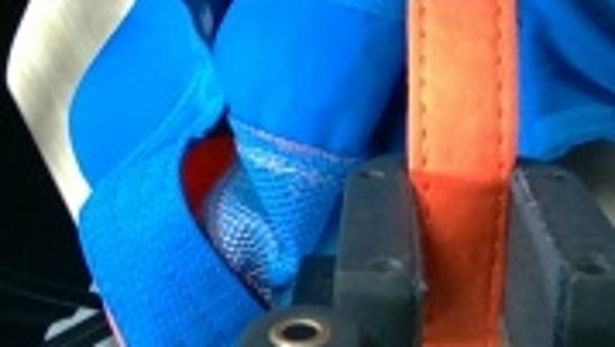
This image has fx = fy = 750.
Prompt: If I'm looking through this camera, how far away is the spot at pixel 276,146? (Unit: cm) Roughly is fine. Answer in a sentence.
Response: From the lens, the spot at pixel 276,146 is about 15 cm away.

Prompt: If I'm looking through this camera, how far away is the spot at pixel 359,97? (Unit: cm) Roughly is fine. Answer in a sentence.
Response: From the lens, the spot at pixel 359,97 is about 14 cm away.

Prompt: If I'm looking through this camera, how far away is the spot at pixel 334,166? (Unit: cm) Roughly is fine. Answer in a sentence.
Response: From the lens, the spot at pixel 334,166 is about 15 cm away.

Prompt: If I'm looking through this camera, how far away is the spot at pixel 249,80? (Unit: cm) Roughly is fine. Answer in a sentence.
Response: From the lens, the spot at pixel 249,80 is about 16 cm away.

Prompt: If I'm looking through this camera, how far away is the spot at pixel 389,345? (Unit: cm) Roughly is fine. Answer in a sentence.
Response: From the lens, the spot at pixel 389,345 is about 8 cm away.

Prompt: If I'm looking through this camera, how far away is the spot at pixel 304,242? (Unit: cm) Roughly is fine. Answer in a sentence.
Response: From the lens, the spot at pixel 304,242 is about 15 cm away.

